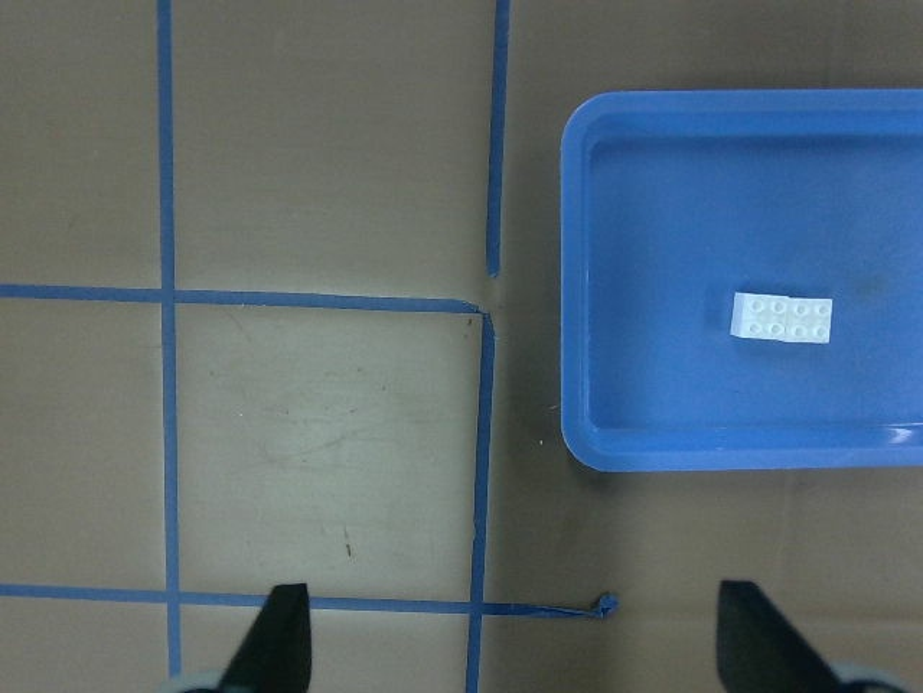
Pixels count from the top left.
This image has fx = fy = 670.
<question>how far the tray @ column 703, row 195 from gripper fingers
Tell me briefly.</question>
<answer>Looks like 40.7 cm.</answer>
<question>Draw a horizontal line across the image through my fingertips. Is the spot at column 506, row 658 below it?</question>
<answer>Yes.</answer>
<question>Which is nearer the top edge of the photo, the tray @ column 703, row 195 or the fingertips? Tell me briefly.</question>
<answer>The tray @ column 703, row 195 is closer to the top edge than the fingertips.</answer>
